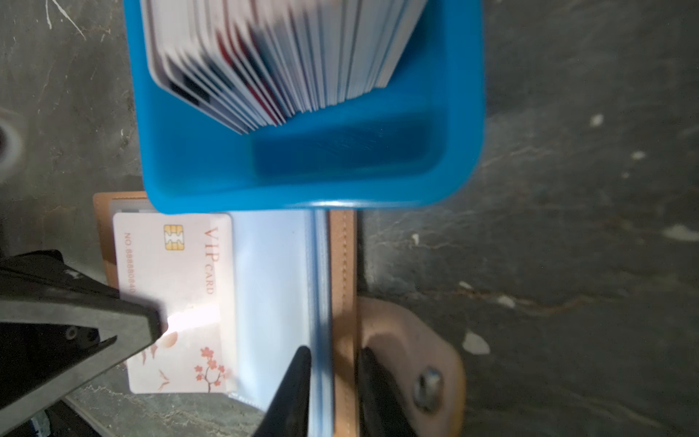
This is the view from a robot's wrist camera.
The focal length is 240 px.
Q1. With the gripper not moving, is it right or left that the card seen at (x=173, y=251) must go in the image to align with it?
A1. Right

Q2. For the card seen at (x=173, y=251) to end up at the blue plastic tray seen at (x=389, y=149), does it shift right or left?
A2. Right

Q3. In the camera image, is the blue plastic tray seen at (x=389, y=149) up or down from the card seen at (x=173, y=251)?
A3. Up

